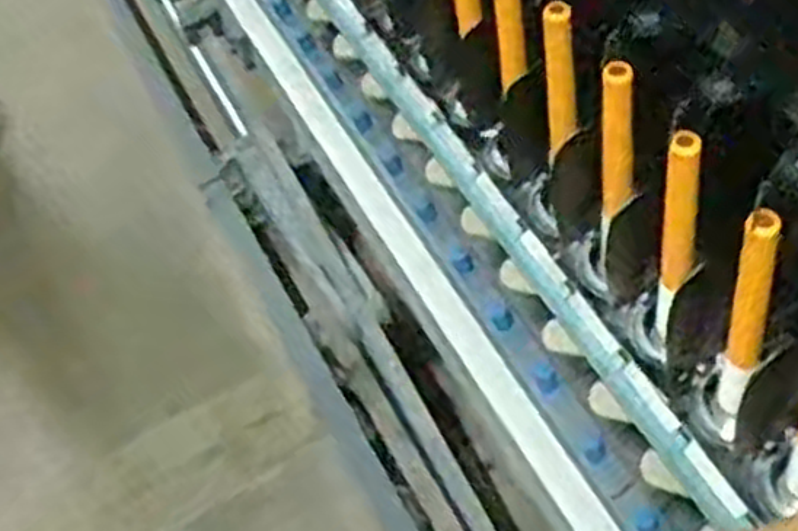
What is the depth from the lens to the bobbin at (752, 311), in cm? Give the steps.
Opposite edges: (768, 208), (726, 442)
Real size parallel to the image plane ≈ 14.2 cm
Size in pixels = √((768 - 726)² + (442 - 208)²) = 238 px
Focal length ≈ 1070 px
Depth = focal length · real size / size in pixels = 1070 · 14.2 / 238 = 63.8 cm
